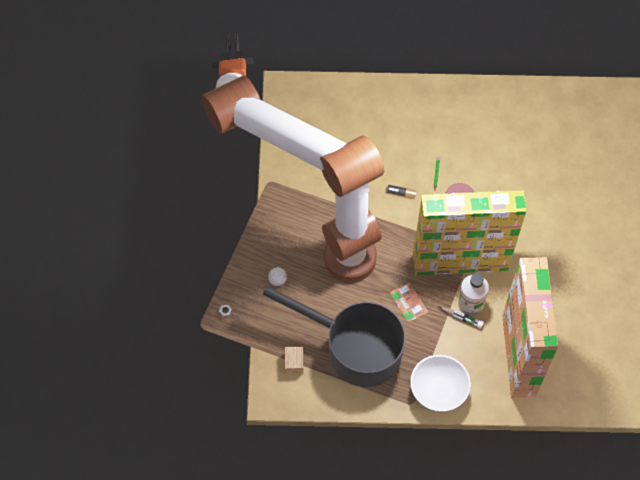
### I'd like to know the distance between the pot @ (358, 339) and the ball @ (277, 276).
0.24 meters.

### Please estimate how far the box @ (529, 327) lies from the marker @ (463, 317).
0.33 meters.

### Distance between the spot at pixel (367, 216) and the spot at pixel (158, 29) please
1.63 meters.

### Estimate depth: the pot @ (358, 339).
2.89 meters.

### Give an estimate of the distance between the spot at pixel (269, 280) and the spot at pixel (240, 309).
0.09 meters.

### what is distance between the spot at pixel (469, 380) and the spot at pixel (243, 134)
1.44 meters.

